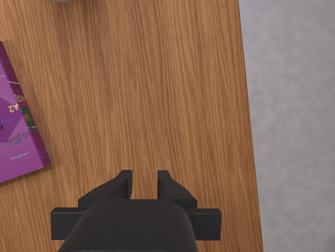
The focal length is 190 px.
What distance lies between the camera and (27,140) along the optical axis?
0.241 meters

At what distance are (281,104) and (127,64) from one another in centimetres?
114.6

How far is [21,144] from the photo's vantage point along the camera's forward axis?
0.241m

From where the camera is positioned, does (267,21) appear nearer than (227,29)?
No

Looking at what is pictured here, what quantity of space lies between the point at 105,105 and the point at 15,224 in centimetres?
21.5

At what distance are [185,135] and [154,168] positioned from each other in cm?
6.3

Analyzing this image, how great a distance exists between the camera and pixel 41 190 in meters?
0.264

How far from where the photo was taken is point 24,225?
0.267 metres

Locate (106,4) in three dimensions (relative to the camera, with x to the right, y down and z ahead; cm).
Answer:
(-8.0, -16.0, 24.9)

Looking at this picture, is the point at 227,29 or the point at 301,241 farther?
the point at 301,241

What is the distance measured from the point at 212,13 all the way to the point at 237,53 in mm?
62

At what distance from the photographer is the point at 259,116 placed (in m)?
1.144

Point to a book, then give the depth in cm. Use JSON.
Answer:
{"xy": [8, 122], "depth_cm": 23.8}

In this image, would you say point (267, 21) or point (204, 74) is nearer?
point (204, 74)

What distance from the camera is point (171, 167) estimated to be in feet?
0.886

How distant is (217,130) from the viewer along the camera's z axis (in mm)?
269

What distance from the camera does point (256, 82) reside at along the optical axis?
112.8 cm

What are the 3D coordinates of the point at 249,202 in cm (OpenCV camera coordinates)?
(11.8, 11.0, 27.9)
